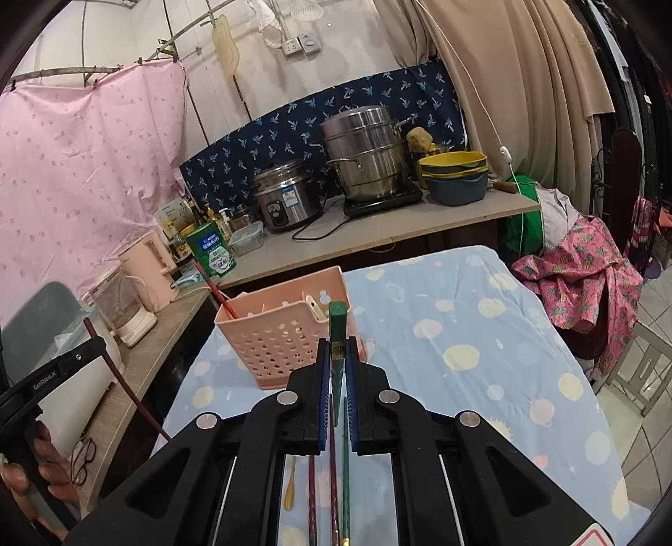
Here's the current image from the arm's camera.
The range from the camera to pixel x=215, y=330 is 0.597 m.
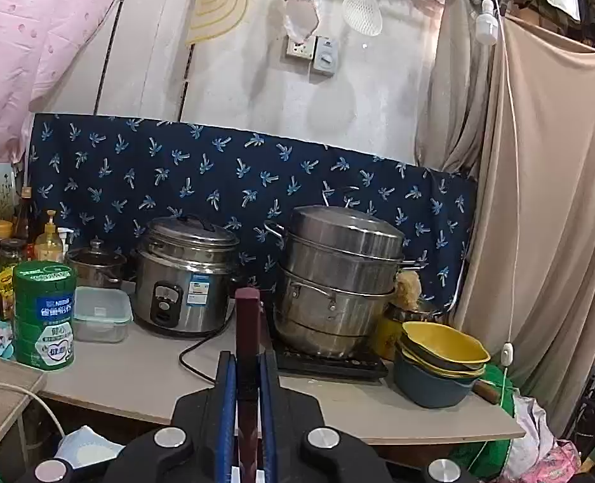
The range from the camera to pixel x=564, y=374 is 1.108 m.
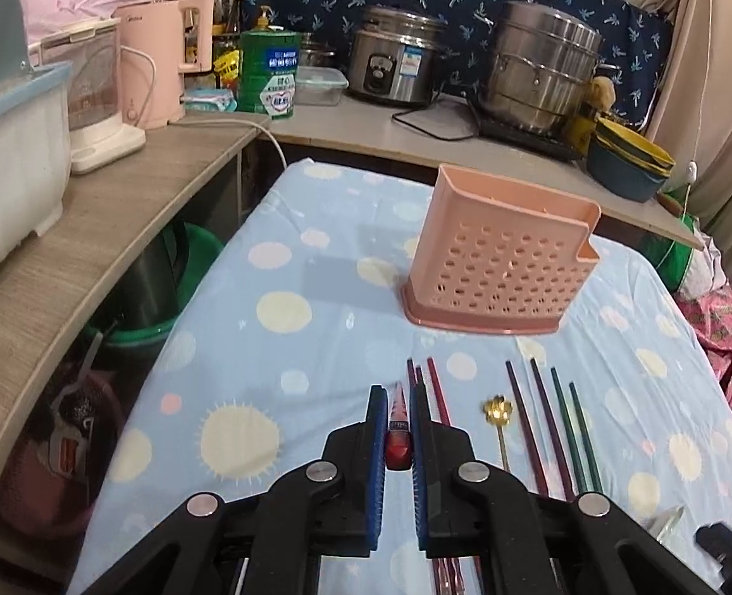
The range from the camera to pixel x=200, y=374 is 0.302 m.
